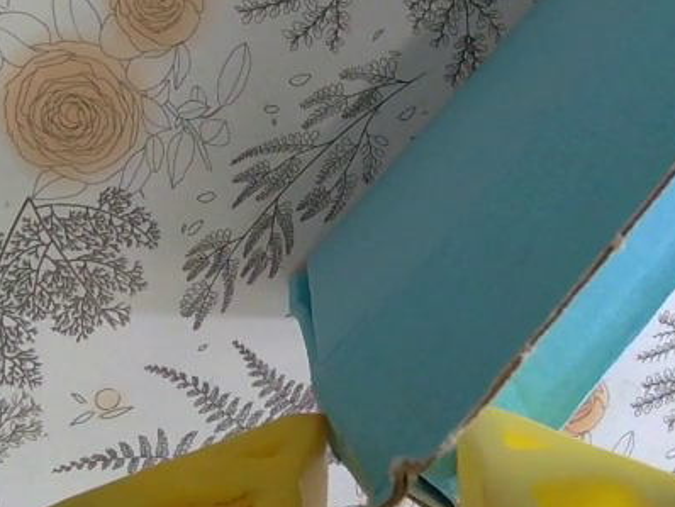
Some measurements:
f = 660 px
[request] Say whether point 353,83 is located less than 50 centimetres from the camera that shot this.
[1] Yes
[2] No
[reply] 1
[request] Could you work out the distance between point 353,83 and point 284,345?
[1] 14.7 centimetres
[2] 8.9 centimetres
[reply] 2
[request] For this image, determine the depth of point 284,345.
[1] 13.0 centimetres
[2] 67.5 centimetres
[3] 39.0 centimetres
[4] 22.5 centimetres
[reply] 4
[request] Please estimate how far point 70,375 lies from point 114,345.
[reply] 1.6 centimetres.
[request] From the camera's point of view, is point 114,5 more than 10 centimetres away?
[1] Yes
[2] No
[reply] 1
